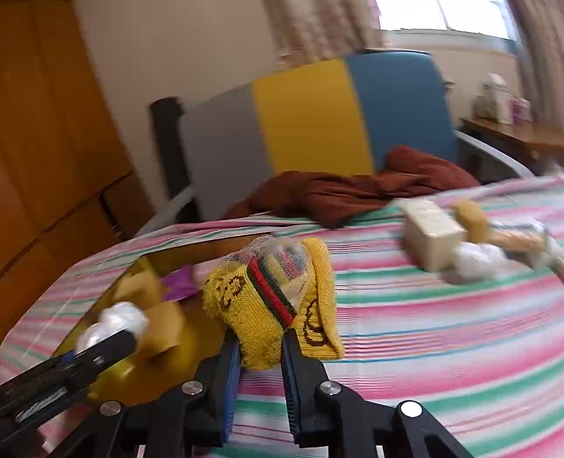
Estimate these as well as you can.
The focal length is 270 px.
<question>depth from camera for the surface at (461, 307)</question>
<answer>9.1 inches</answer>
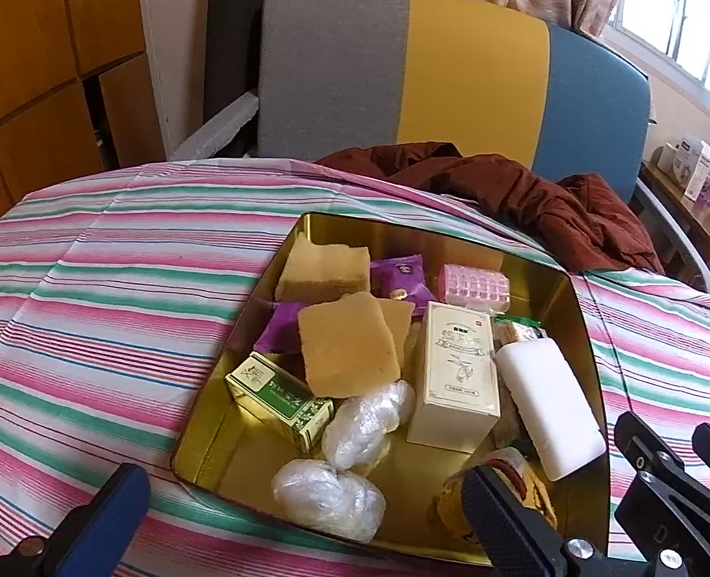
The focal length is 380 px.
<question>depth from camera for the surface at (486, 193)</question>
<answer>19.6 inches</answer>
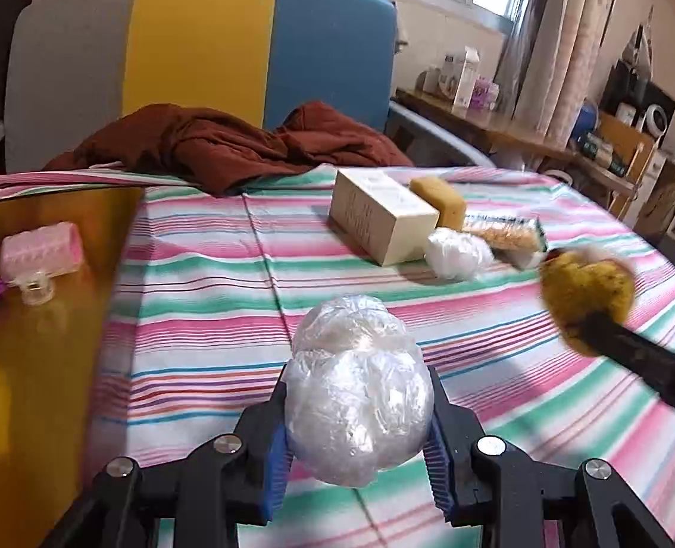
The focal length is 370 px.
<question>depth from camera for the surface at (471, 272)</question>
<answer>12.2 inches</answer>
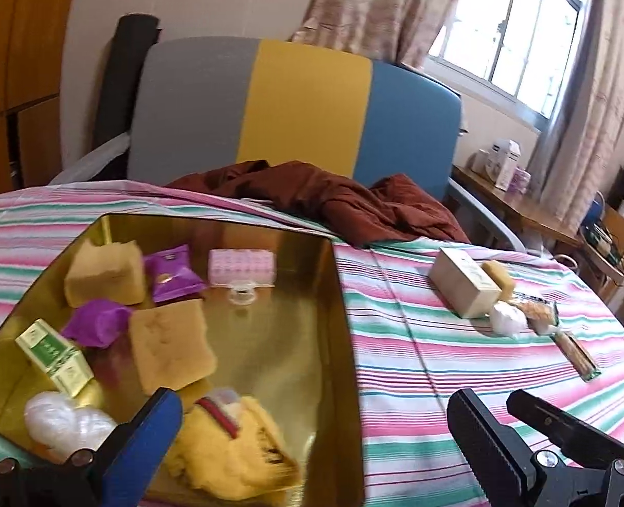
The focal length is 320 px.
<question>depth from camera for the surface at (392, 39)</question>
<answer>37.8 inches</answer>
